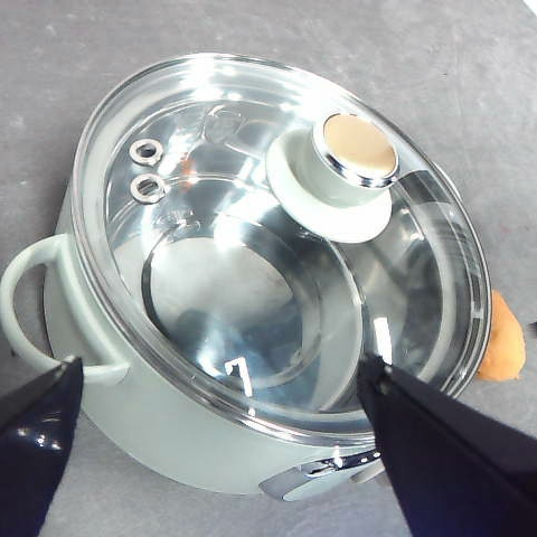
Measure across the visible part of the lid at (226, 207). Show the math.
Real span ≈ 24.0 cm
Endpoints: (101, 104), (453, 394)
Span in the image = √((453 - 101)² + (394 - 104)²) = 456 px
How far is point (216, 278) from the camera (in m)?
0.386
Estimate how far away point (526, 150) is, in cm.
66.9
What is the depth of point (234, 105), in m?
0.327
